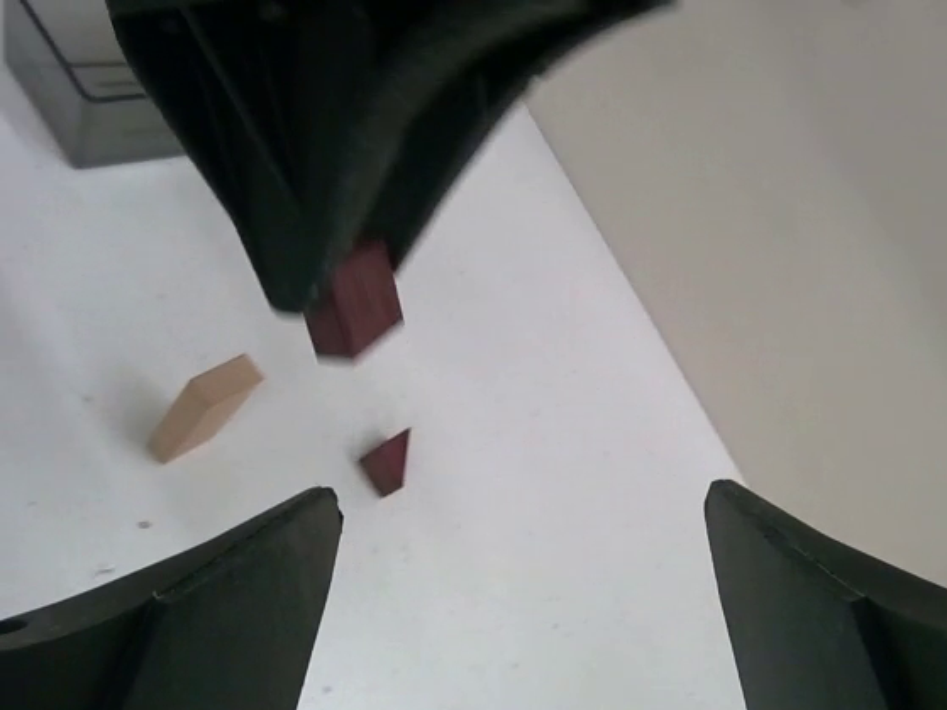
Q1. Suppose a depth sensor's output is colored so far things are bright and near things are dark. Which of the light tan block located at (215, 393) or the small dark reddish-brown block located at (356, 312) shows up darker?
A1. the small dark reddish-brown block

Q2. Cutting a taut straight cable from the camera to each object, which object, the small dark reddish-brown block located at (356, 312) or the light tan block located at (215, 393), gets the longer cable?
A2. the light tan block

